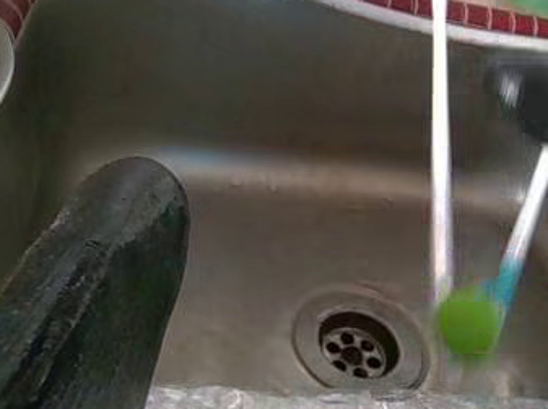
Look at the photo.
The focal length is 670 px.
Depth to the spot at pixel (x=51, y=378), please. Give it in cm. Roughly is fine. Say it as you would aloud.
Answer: Six centimetres.
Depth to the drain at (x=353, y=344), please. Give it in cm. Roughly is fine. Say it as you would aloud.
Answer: Forty-one centimetres.
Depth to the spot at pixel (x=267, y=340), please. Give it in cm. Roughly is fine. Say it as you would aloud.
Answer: Thirty-nine centimetres.
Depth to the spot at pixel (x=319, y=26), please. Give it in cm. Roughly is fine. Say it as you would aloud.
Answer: Forty-two centimetres.
